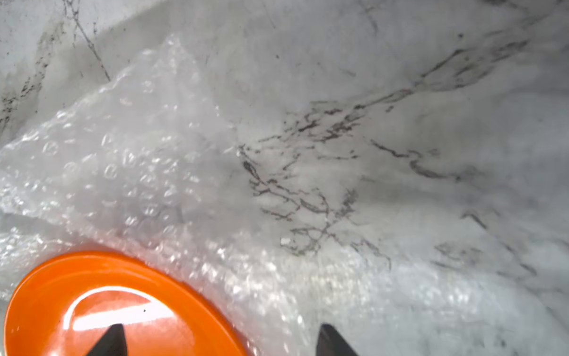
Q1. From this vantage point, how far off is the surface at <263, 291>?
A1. It's 15.6cm away.

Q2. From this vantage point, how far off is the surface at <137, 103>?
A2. It's 14.3cm away.

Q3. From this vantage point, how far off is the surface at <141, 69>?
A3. It's 13.8cm away.

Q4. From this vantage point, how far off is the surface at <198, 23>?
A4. It's 12.6cm away.

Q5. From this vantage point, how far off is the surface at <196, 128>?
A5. It's 14.0cm away.

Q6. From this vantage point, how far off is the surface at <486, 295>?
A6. It's 13.1cm away.

